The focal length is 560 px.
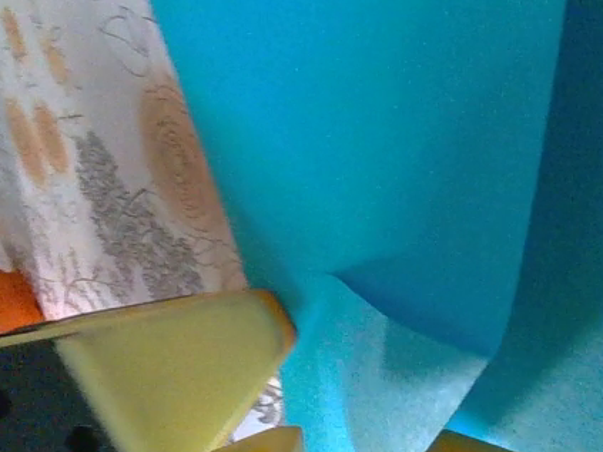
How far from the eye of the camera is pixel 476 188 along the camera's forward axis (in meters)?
0.079

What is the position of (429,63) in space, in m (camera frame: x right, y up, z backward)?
(0.018, 0.023, -0.078)

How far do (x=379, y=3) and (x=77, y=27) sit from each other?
0.120 m

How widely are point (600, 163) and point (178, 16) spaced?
9.5 cm

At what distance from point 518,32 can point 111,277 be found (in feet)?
0.650

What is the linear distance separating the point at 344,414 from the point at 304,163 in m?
0.058

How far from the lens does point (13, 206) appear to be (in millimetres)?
324

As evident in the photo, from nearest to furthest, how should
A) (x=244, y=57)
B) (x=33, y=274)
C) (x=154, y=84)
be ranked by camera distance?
(x=244, y=57) → (x=154, y=84) → (x=33, y=274)

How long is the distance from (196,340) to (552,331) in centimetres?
6.6

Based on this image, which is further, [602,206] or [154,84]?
[154,84]

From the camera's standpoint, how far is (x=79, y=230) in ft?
0.793

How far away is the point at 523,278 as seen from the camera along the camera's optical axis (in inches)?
3.04

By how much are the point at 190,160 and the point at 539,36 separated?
3.81 inches

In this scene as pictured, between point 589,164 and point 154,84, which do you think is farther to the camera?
point 154,84

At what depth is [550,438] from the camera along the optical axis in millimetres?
83

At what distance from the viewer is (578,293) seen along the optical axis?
0.071m

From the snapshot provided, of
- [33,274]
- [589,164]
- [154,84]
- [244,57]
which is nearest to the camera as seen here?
[589,164]

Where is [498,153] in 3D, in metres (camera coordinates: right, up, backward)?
(0.027, 0.010, -0.074)

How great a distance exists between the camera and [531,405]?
84 mm

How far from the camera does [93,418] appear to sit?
0.099 meters

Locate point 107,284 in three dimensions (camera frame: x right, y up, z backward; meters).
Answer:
(-0.081, -0.024, -0.238)

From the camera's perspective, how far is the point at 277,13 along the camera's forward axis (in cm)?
9.9

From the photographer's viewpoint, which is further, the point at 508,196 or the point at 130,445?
the point at 130,445
